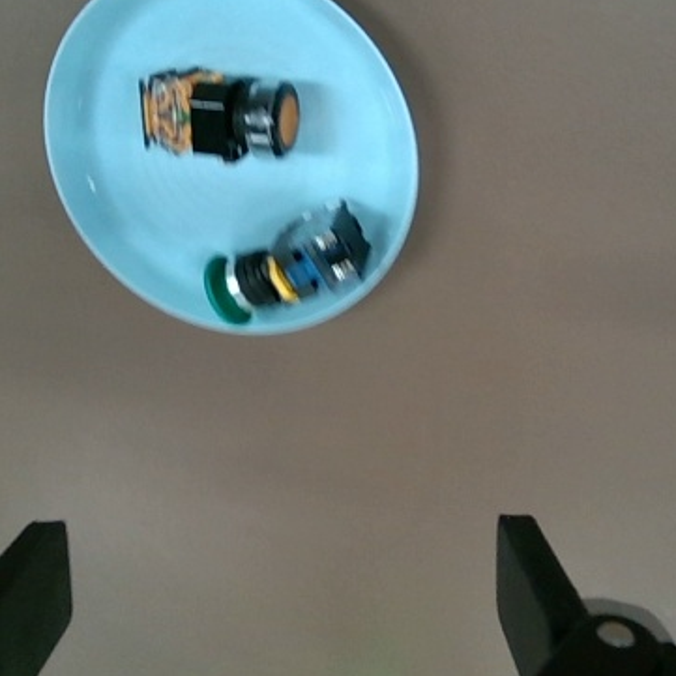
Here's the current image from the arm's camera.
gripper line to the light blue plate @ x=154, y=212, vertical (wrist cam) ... 6.6 centimetres up.
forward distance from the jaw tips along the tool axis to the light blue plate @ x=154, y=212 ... 22.6 centimetres.
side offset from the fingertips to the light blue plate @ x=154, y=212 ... 8.5 centimetres to the left.
